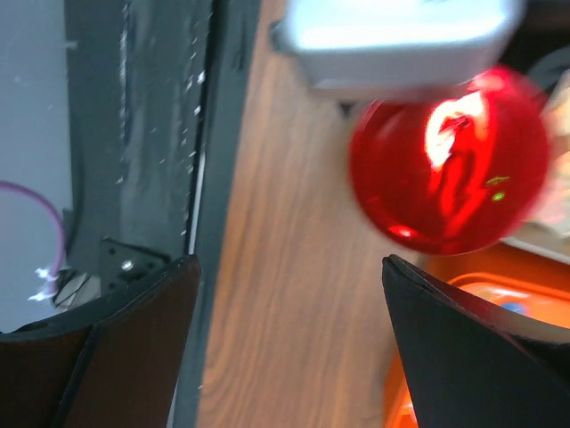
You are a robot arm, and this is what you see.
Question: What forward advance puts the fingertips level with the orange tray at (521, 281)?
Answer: 0.7 inches

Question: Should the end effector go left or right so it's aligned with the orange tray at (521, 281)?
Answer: right

